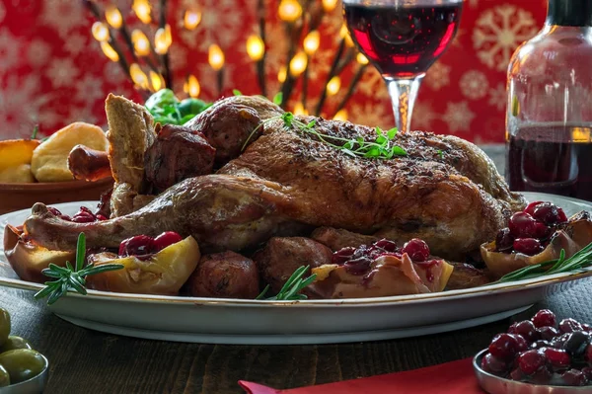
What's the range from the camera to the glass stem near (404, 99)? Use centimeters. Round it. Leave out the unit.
119

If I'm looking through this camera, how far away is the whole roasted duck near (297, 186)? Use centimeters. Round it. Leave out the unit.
93

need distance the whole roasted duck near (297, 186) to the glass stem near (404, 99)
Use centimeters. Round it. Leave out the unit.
29

